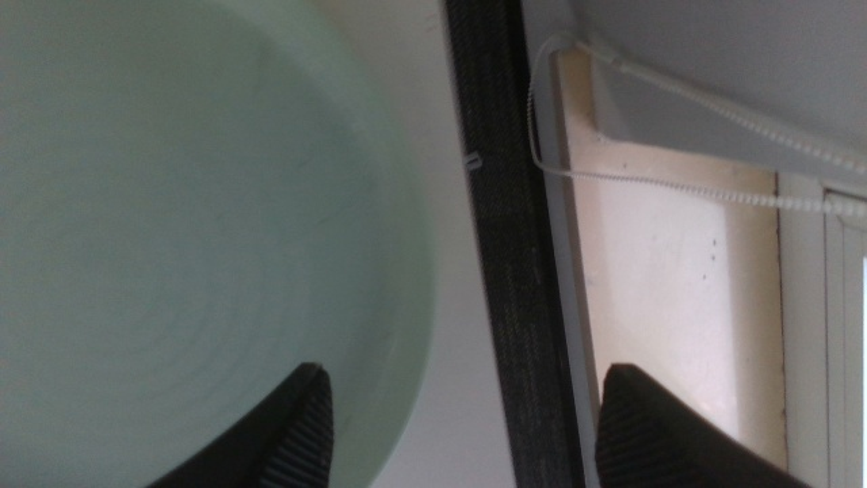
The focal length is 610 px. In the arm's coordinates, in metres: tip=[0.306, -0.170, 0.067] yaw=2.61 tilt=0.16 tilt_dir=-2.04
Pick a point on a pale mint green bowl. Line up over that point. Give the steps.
Pale mint green bowl: pixel (190, 258)
Where the gripper would land: (458, 301)
Offset right in the image ≈ -0.076 m
Offset up in the image ≈ 0.015 m
Image right, in the arm's axes = (cos(yaw), sin(yaw)) = (cos(2.61), sin(2.61)) = (-0.862, 0.507)
Image up, in the arm's axes = (-sin(yaw), cos(yaw)) = (-0.507, -0.862)
Move = offset right · image right + offset up · image up = -0.076 · (-0.862, 0.507) + 0.015 · (-0.507, -0.862) = (0.058, -0.051) m
New position = tip + move = (0.306, -0.170) + (0.058, -0.051) = (0.364, -0.221) m
Length of the move = √(0.058² + (-0.051)²) = 0.077 m
Lined up before moving (within 0.02 m)? 0.077 ≥ 0.02, so no
